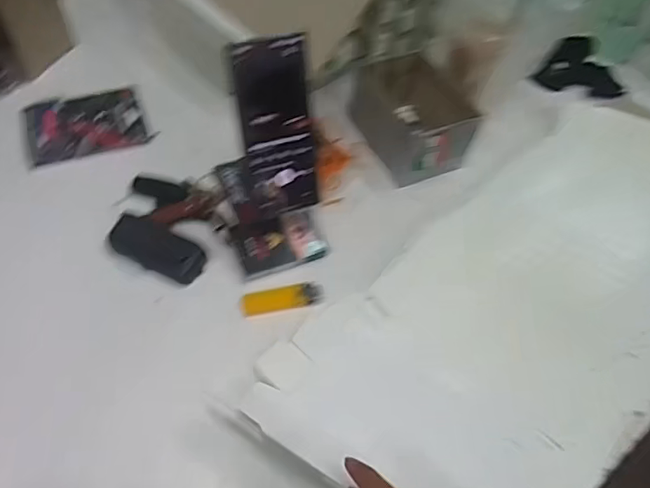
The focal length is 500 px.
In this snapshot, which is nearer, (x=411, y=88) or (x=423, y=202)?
(x=423, y=202)

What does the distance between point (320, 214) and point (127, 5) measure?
463 mm

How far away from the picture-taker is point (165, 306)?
1.628 ft

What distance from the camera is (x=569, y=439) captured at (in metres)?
0.461

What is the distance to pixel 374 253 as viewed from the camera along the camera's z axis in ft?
1.852

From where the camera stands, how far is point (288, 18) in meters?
0.830

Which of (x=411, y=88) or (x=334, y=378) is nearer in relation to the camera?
(x=334, y=378)

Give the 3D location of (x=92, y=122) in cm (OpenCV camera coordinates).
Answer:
(-30.1, -15.7, 63.2)

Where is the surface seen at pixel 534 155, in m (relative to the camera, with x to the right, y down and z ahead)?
(0.262, -0.110, 0.675)

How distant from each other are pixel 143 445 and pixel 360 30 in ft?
1.980

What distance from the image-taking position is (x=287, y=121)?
0.481 m

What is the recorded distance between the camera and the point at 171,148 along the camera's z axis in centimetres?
63.4

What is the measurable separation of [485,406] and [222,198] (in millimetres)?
358

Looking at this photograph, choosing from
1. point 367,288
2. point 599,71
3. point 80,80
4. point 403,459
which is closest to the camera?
point 403,459

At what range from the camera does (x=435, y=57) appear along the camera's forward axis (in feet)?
2.224

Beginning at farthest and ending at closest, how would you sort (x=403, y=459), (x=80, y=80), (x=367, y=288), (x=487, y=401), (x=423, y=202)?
1. (x=80, y=80)
2. (x=423, y=202)
3. (x=367, y=288)
4. (x=487, y=401)
5. (x=403, y=459)

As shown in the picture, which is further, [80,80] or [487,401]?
[80,80]

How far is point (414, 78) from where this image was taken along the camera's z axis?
0.693 m

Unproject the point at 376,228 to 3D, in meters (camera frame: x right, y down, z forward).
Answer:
(0.058, -0.017, 0.592)

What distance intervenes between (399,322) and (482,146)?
11.47 inches

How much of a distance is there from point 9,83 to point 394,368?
0.622m

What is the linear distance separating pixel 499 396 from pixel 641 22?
2.077ft

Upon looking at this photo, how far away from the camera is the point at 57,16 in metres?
0.685
